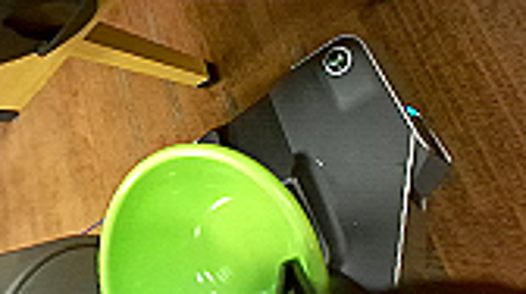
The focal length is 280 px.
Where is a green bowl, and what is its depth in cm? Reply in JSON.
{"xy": [205, 226], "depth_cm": 17.6}
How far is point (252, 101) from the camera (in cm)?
100.4
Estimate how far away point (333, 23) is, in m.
0.831
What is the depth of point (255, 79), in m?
0.995
